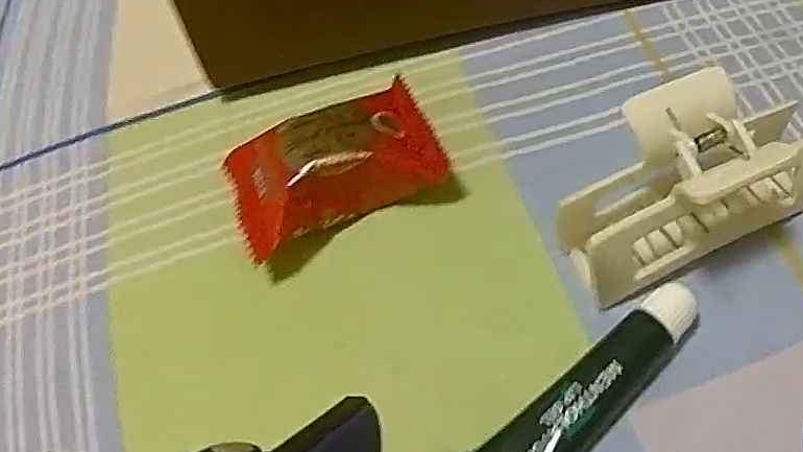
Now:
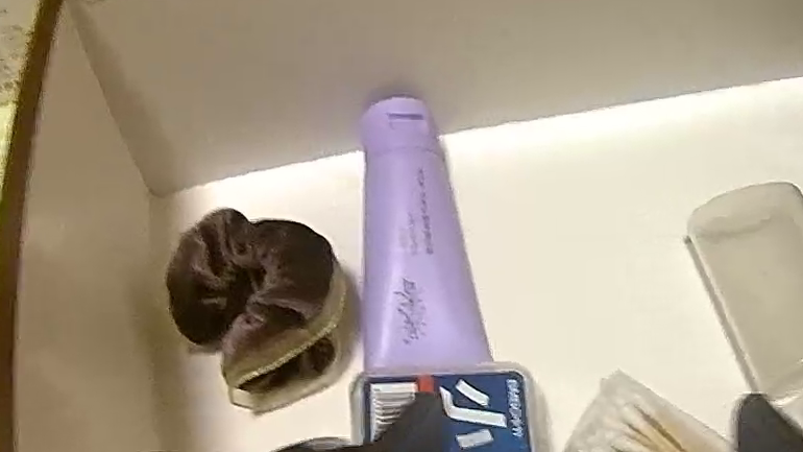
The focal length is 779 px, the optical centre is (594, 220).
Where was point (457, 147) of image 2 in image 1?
out of view
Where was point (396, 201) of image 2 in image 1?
out of view
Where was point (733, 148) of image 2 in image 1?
out of view
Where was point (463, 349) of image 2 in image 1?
out of view
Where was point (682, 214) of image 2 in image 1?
out of view
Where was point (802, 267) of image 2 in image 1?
out of view
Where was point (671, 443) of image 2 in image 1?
out of view
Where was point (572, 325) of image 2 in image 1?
out of view
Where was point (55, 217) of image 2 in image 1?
out of view
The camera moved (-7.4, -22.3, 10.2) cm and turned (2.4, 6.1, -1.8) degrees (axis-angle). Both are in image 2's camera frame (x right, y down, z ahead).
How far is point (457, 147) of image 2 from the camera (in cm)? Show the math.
Same point in image 1: out of view, so can't triangulate
Depth ≈ 30.8 cm
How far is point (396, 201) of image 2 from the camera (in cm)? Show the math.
Same point in image 1: out of view, so can't triangulate
Depth ≈ 26.1 cm
